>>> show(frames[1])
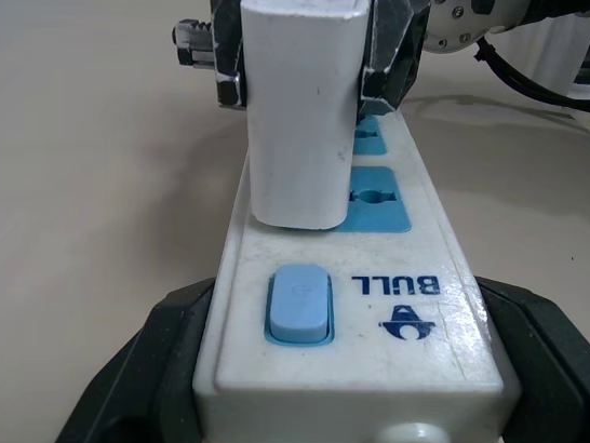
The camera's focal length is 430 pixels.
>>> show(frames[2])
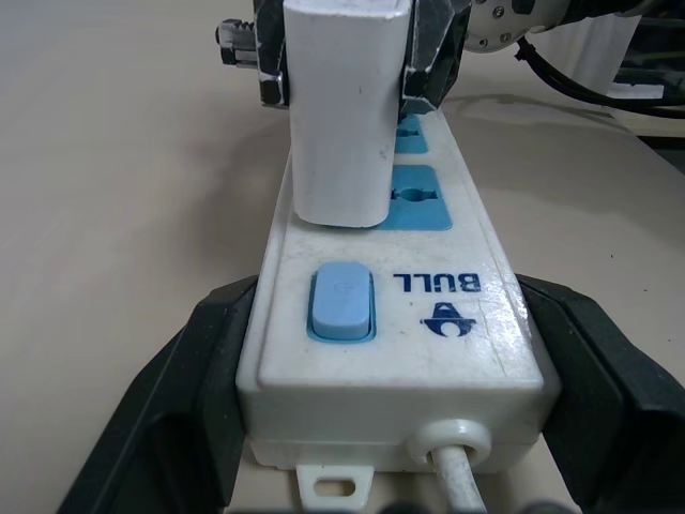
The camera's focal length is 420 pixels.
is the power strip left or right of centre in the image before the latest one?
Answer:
right
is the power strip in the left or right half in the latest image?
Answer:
right
